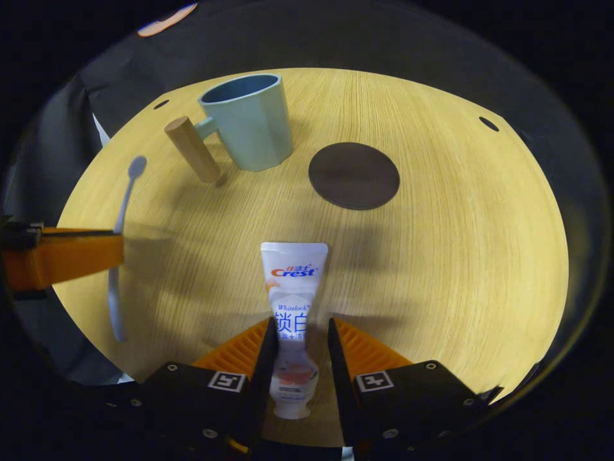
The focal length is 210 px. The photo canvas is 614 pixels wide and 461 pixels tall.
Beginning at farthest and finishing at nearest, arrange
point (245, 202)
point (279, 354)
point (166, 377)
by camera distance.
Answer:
1. point (245, 202)
2. point (279, 354)
3. point (166, 377)

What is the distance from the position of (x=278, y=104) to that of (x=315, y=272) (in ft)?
0.51

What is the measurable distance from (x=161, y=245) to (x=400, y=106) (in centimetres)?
37.7

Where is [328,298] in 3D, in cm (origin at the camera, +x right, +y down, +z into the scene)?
(1.6, 5.6, 14.7)

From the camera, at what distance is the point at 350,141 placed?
0.694 ft

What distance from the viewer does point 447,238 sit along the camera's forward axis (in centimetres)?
15.9

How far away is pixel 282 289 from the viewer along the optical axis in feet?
0.46

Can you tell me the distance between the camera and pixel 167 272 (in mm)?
162

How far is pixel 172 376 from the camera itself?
0.181ft

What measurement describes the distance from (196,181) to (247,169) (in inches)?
2.36

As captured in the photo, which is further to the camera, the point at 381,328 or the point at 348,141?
the point at 348,141

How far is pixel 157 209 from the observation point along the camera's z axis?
0.629 feet

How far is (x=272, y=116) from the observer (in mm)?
151

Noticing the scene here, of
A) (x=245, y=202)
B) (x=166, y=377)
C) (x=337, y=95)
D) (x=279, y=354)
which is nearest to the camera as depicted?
(x=166, y=377)

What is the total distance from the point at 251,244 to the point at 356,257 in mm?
85

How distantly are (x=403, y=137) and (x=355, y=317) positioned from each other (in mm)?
228

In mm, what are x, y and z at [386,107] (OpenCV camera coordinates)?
(117, -205, 243)

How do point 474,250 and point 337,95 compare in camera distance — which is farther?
point 337,95

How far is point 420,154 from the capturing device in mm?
200

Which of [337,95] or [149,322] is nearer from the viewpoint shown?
[149,322]

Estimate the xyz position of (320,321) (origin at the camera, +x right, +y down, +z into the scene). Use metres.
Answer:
(0.011, 0.075, 0.142)

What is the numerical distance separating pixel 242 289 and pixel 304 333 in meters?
0.06

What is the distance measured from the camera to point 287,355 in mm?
119
